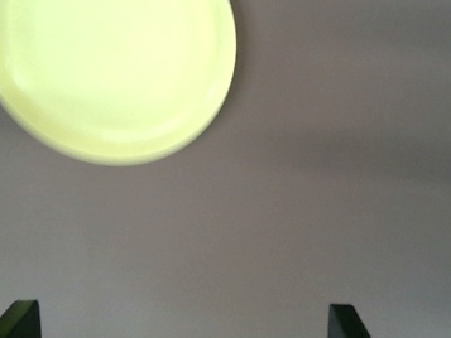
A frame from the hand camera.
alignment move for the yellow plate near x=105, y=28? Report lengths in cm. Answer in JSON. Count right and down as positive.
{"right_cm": -7.0, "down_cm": -11.6}
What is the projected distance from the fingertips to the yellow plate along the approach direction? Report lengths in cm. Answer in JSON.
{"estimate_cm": 19.8}
